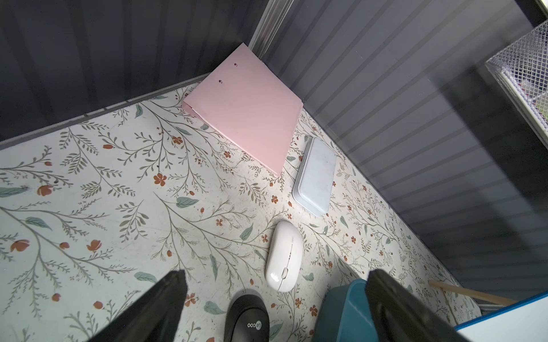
Query: Tell me how wide the white mouse located at column 286, row 244 is.
Result: 5.9 centimeters
Query: Which is farther away in this picture, the white mouse located at column 286, row 244 or the black mouse located at column 248, row 322?
Result: the white mouse
